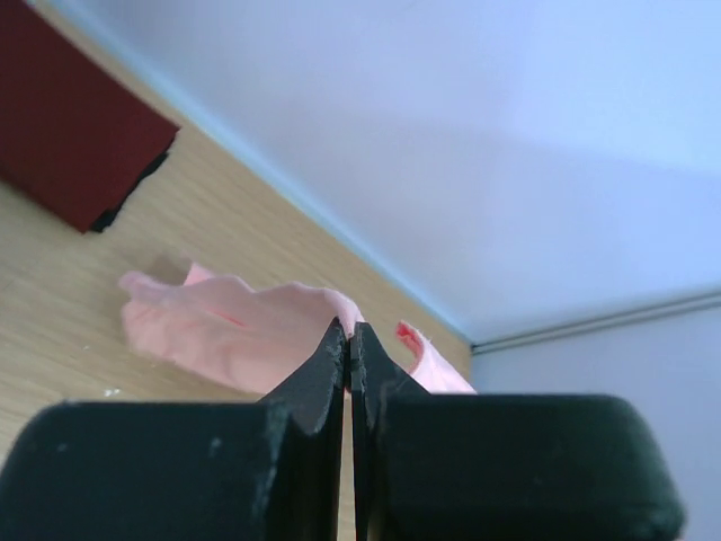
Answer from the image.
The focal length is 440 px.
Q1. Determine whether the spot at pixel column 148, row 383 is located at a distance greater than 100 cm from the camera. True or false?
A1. False

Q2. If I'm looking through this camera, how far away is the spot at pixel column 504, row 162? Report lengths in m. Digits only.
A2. 0.740

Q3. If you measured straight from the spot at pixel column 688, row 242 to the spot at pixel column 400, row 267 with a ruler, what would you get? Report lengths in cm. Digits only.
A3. 55.4

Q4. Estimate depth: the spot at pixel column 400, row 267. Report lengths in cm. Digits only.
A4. 100.7

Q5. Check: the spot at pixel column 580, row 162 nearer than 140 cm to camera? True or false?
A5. True

